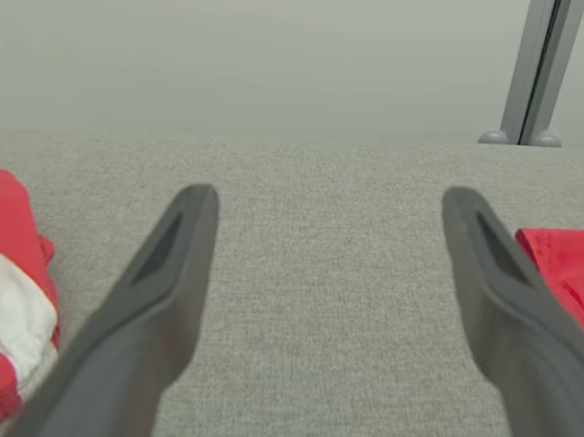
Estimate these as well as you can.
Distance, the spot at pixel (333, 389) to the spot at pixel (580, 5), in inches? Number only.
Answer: 24.6
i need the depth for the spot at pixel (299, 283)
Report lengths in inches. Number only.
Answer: 11.6
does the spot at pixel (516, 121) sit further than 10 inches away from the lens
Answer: yes
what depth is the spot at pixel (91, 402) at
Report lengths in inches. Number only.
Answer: 2.8
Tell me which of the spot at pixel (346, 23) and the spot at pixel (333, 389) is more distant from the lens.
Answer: spot at pixel (346, 23)
